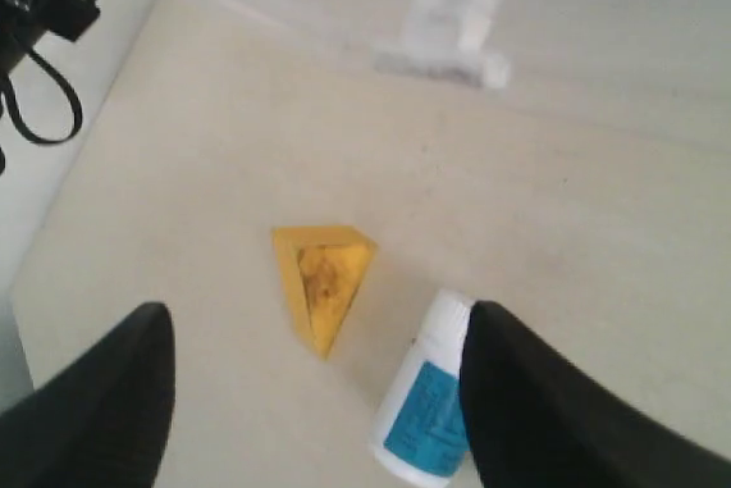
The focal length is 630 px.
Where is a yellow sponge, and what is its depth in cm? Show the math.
Position in the image: (323, 259)
Endpoints: (279, 265), (352, 299)
Apparent span = √((352 - 279)² + (299 - 265)²) = 81 px
Physical span ≈ 4.5 cm
Distance from the camera = focal length · physical span / apparent span = 630 · 4.5 / 81 = 35.0 cm
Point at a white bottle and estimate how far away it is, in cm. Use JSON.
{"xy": [419, 442], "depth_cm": 24.3}
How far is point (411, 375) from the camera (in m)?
0.253
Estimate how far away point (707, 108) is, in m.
0.231
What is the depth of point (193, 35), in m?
0.732
